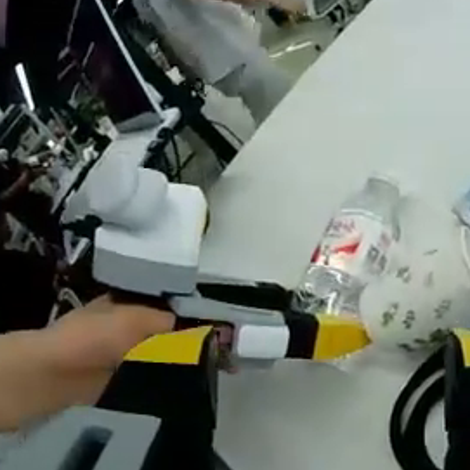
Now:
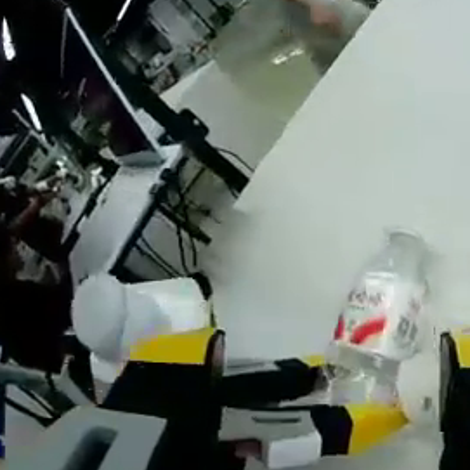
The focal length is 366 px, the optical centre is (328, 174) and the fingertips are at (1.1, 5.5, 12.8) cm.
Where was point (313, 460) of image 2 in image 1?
[279, 354]
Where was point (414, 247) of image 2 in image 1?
[388, 193]
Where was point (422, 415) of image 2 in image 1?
[382, 332]
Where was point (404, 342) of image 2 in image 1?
[374, 268]
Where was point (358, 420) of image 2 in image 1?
[324, 326]
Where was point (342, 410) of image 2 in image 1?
[311, 316]
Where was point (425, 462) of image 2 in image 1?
[387, 385]
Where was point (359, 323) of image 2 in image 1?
[334, 247]
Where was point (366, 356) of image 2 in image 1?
[338, 277]
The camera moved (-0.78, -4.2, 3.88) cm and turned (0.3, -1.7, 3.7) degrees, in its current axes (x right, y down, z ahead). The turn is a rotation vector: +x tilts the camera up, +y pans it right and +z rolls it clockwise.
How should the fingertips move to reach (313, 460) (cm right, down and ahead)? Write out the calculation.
Match in image 1: (279, 354)
Lens distortion: too large to triangulate
Estimated depth ≈ 15.4 cm
Right of the camera ≈ -0.8 cm
Down from the camera ≈ 15.6 cm
From the fingertips = (right, down, depth) - fingertips = (-0.8, 15.6, 15.4) - (1.1, 5.5, 12.8) = (-1.9, 10.1, 2.6) cm
If I closed now, would that point be between the fingertips? no
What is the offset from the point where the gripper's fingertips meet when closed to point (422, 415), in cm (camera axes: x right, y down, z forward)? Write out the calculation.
Match in image 1: (382, 332)
Lens distortion: too large to triangulate
Estimated depth ≈ 17.3 cm
Right of the camera ≈ 5.4 cm
Down from the camera ≈ 14.0 cm
From the fingertips = (right, down, depth) - fingertips = (5.4, 14.0, 17.3) - (1.1, 5.5, 12.8) = (4.3, 8.5, 4.5) cm
If I closed now, would that point be between the fingertips? no
